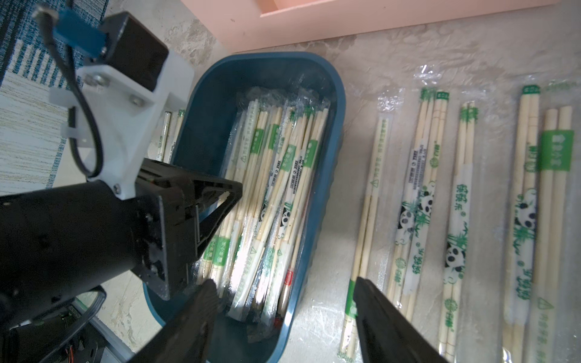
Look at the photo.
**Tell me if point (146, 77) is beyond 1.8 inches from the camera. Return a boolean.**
true

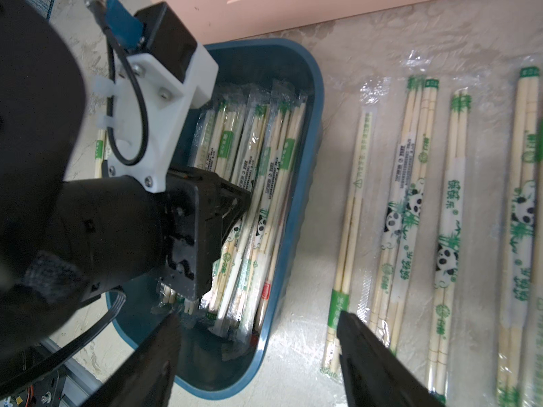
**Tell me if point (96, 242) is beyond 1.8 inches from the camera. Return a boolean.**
true

